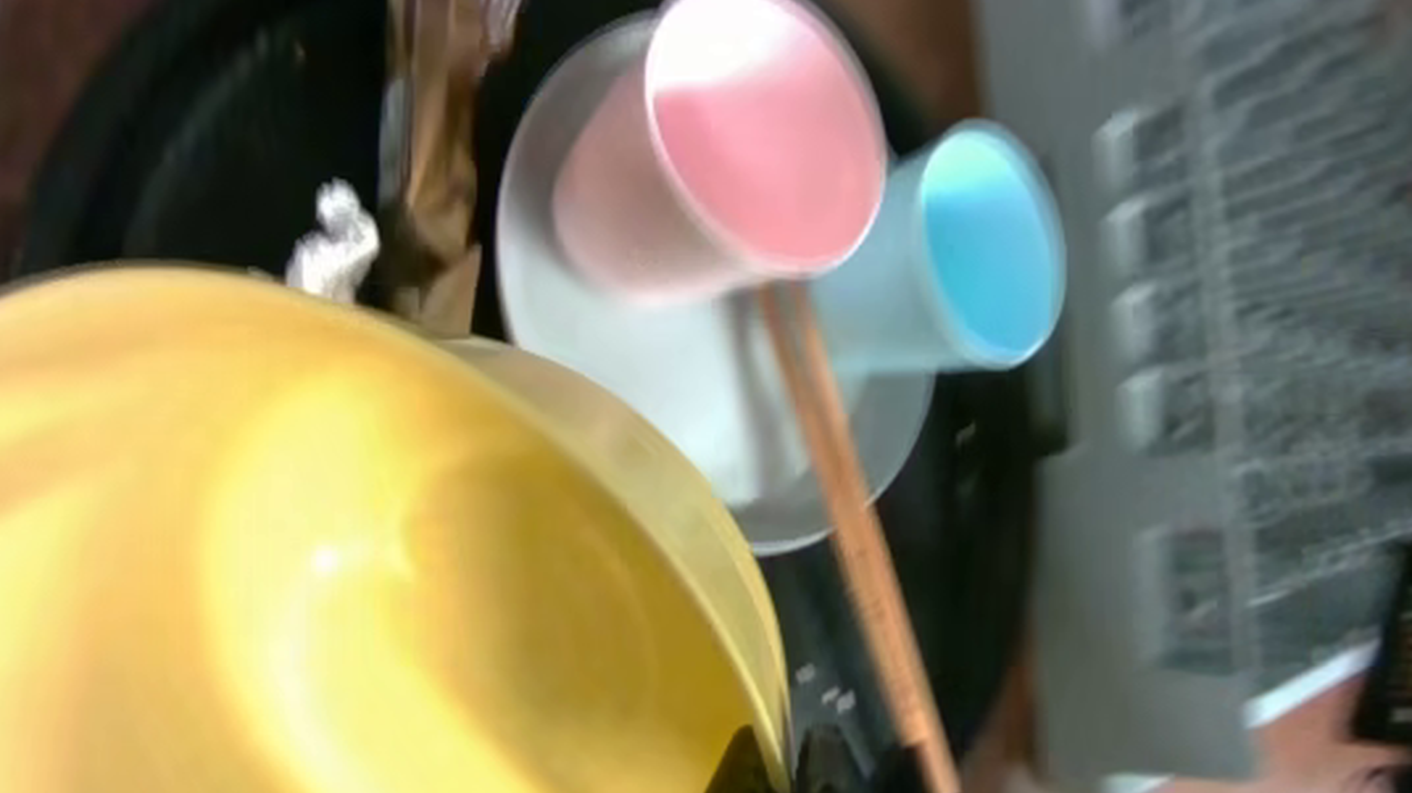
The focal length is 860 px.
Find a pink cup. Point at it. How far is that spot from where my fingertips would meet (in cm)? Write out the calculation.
Where the fingertips would meet: at (788, 770), depth ≈ 9.5 cm
Pink cup: at (728, 159), depth ≈ 22.0 cm
Ahead = object depth − fingertip depth = 22.0 − 9.5 = 12.5 cm
Right of the fingertips ≈ -1.7 cm
Down from the fingertips ≈ -11.3 cm
Total distance = √(ahead² + right² + down²) = √(12.5² + (-1.7)² + (-11.3)²) = 16.9 cm
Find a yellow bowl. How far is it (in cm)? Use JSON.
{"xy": [370, 659], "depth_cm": 13.4}
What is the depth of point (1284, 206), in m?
0.488
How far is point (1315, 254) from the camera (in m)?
0.512
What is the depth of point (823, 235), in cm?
23.3
